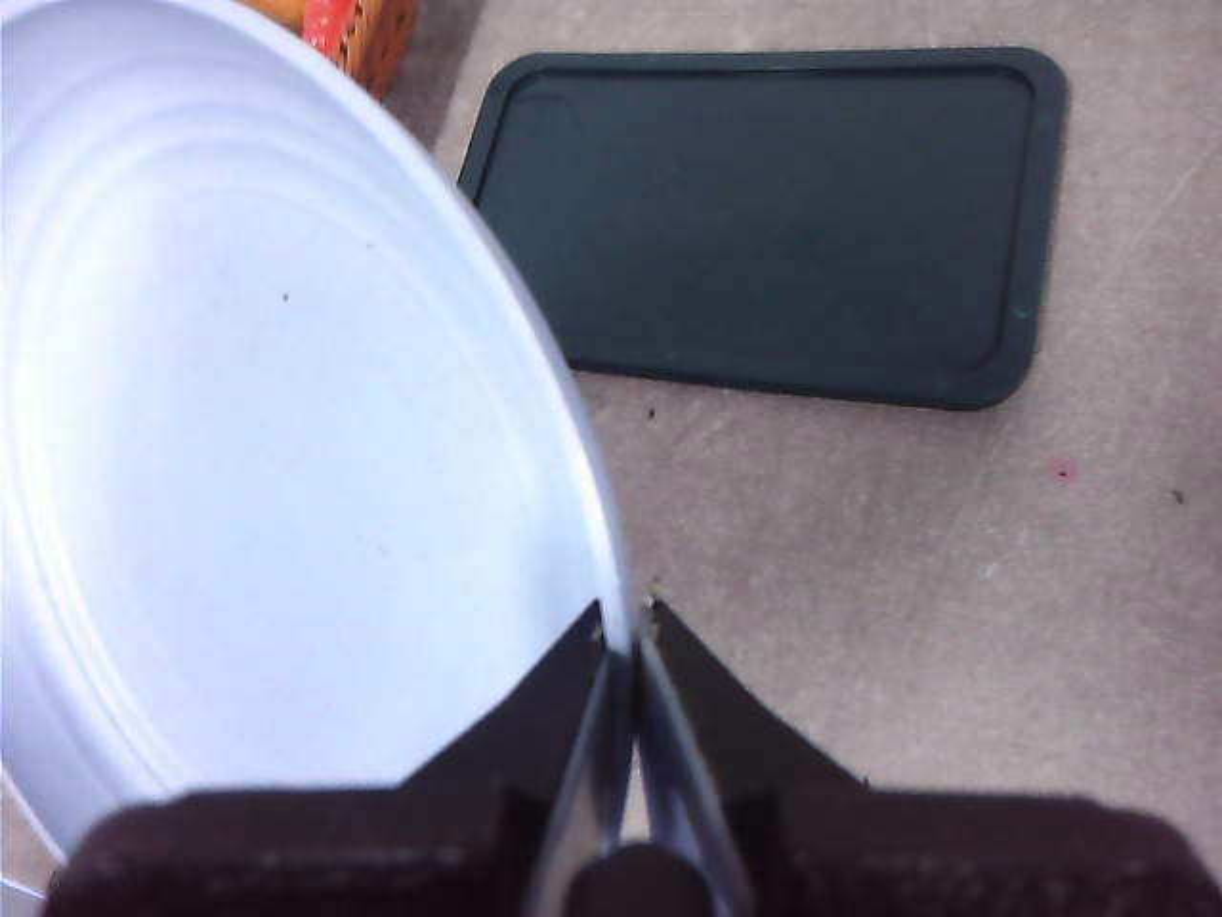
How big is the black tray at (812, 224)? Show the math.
Real size ≈ 26.5 cm
Edge pixels: (461, 177), (1046, 234)
Apparent size = √((1046 - 461)² + (234 - 177)²) = 588 px
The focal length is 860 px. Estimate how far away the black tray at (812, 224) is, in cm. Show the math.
Depth = focal length · real size / apparent size = 860 · 26.5 / 588 = 38.8 cm
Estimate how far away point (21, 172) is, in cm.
17.2
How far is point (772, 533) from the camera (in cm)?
33.5
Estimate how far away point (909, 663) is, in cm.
30.7
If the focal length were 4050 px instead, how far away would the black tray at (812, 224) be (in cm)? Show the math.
Depth = focal length · real size / apparent size = 4050 · 26.5 / 588 = 182.5 cm
